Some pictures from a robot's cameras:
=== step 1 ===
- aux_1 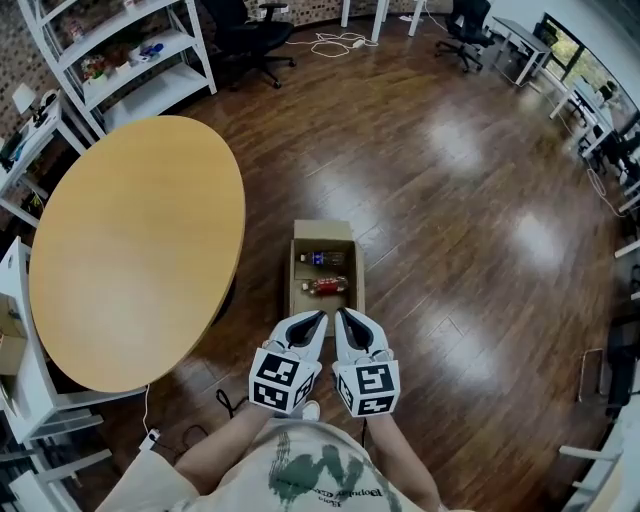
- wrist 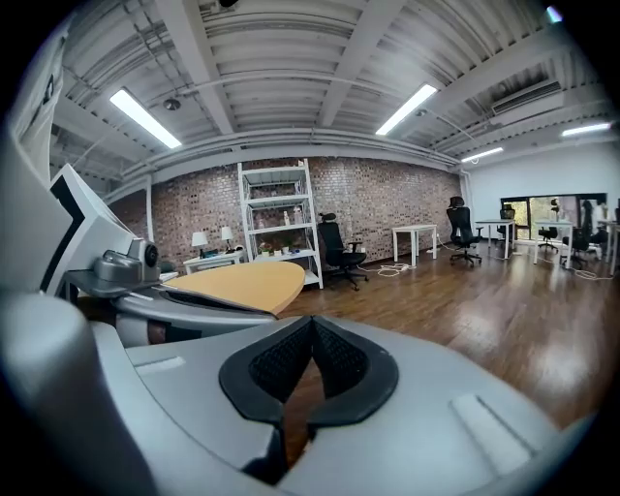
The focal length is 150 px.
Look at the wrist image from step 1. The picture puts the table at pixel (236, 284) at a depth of 0.65 meters.
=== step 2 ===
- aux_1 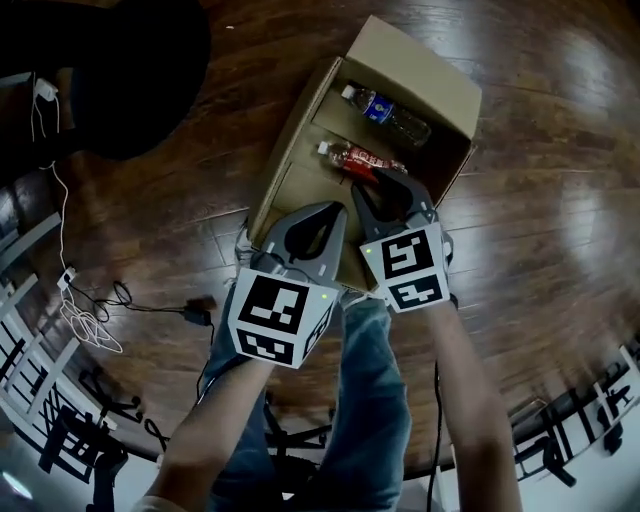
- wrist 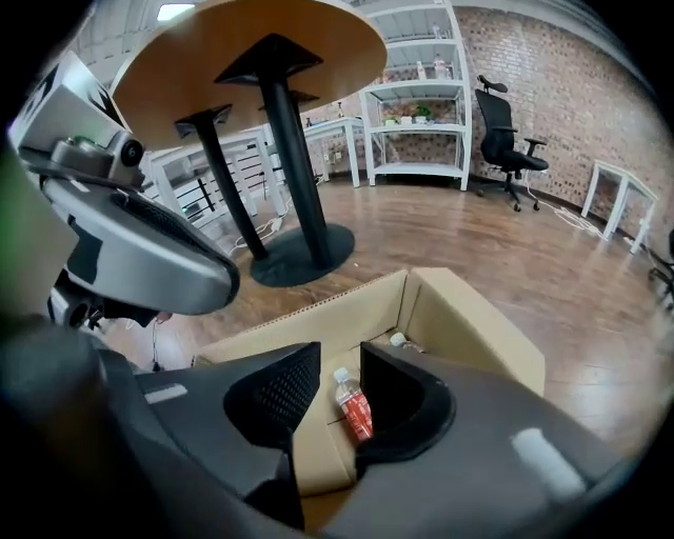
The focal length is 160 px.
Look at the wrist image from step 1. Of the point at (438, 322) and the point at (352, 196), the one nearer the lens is the point at (438, 322).
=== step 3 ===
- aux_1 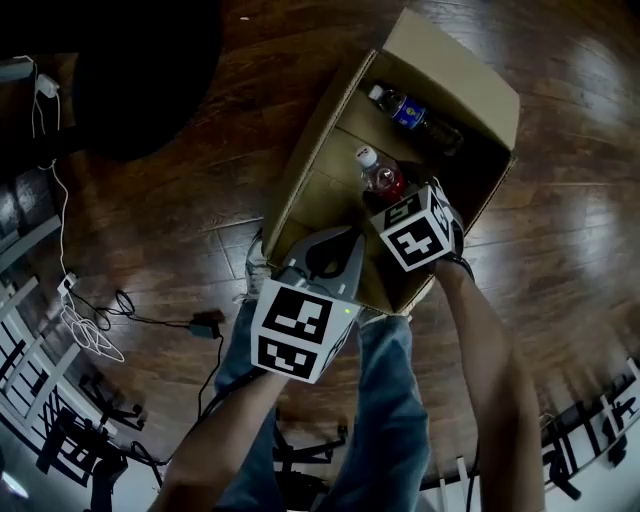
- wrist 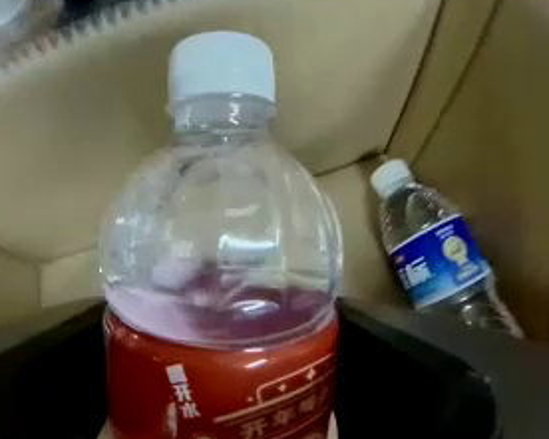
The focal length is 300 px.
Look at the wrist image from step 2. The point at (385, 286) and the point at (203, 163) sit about 1.47 meters from each other.
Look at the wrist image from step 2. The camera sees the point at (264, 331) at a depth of 0.23 meters.
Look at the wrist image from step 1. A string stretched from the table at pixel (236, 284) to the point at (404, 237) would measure 3.63 meters.
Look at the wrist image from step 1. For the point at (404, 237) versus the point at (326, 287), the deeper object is the point at (404, 237).
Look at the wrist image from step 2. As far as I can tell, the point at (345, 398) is 0.25 meters from the camera.
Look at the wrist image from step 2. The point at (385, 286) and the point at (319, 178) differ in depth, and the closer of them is the point at (385, 286).
